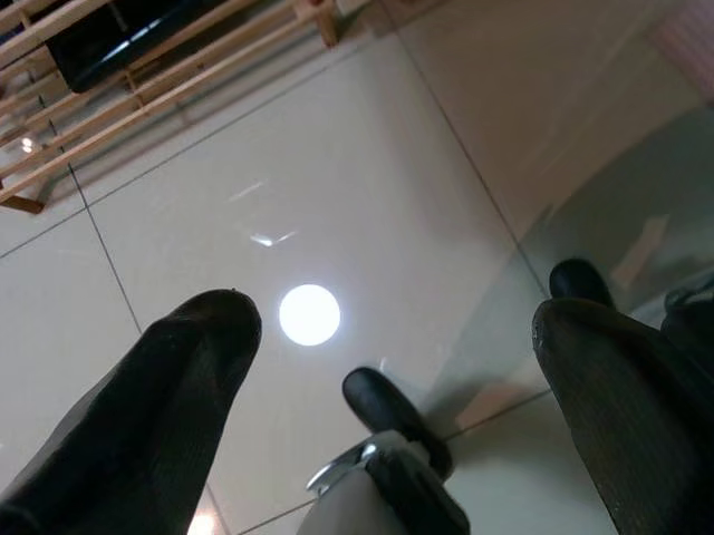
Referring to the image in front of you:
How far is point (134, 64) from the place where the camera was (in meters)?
0.66

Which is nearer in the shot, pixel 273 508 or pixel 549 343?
pixel 549 343

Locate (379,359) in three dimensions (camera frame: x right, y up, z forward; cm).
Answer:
(2.4, -13.4, 66.3)

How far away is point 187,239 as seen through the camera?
2.365ft

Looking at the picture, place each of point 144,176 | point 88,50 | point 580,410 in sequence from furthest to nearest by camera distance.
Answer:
point 144,176 → point 88,50 → point 580,410

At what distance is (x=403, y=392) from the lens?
656 millimetres

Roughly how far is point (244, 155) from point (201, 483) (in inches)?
26.99

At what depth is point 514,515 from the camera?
628mm

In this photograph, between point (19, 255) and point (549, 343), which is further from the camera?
point (19, 255)

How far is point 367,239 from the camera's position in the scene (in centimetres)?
67.7

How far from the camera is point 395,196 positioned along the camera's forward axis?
26.50 inches

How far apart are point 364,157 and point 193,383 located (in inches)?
25.21

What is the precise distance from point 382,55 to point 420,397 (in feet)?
1.68

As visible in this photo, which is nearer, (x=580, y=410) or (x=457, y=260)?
(x=580, y=410)

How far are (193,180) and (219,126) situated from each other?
0.10m

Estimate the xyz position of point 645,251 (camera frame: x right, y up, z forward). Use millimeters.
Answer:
(395, 24, 630)

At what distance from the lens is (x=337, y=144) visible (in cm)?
68.8

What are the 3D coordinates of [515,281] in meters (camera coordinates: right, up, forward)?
(0.216, -0.019, 0.641)

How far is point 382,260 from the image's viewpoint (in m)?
0.67

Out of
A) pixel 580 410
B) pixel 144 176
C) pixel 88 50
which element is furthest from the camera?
pixel 144 176

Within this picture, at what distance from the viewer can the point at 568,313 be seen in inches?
3.53

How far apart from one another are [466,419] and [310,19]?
24.37 inches

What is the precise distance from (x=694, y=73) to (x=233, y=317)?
834 mm
